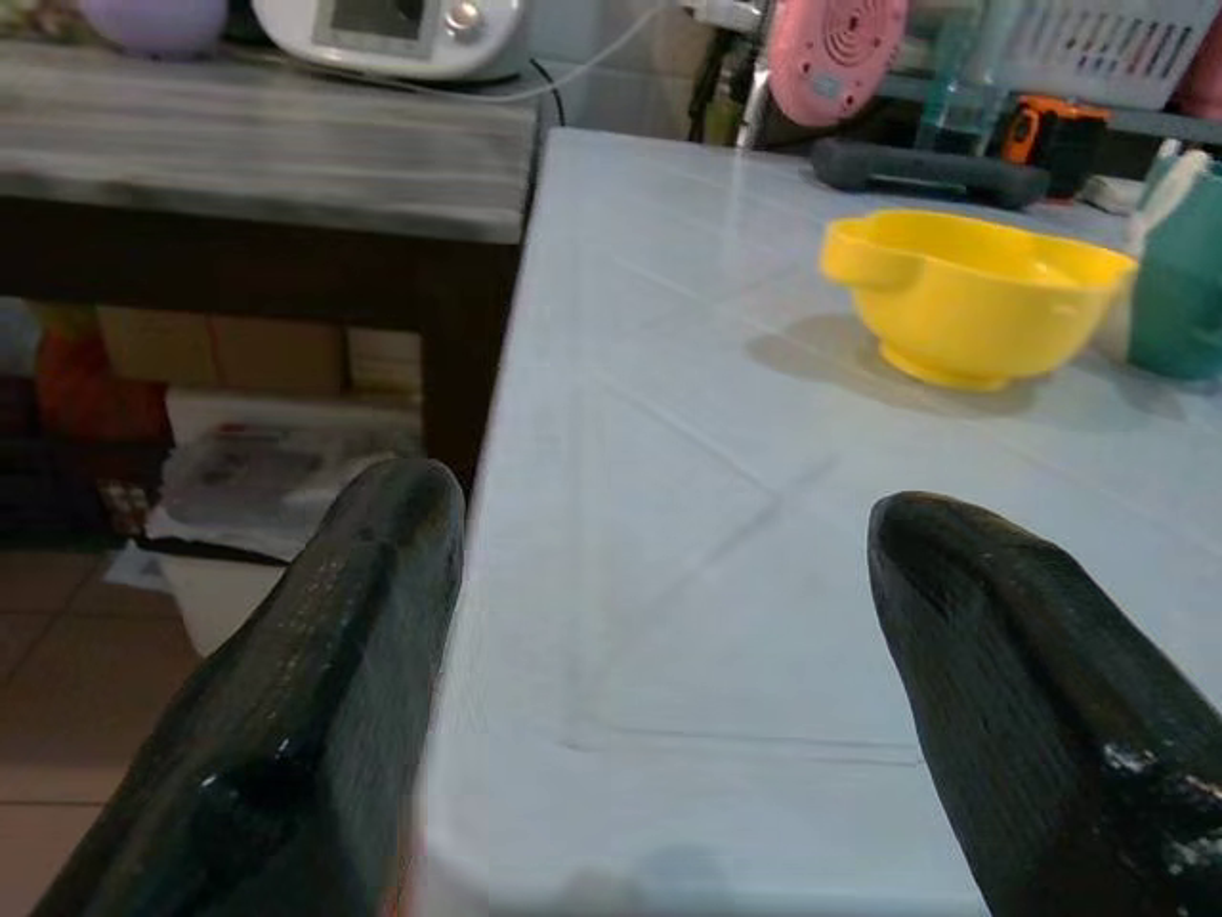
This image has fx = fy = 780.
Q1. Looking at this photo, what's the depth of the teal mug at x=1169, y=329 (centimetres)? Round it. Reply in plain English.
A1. The depth of the teal mug at x=1169, y=329 is 37 cm.

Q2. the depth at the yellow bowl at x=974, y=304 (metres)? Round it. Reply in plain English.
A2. Relative to the camera, the yellow bowl at x=974, y=304 sits at a depth of 0.30 m.

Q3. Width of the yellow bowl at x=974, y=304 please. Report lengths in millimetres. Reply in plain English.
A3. From the image, the width of the yellow bowl at x=974, y=304 is estimated at 109 mm.

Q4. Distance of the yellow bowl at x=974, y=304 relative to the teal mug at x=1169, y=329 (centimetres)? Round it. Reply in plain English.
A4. Between the teal mug at x=1169, y=329 and the yellow bowl at x=974, y=304, the distance is 14 cm.

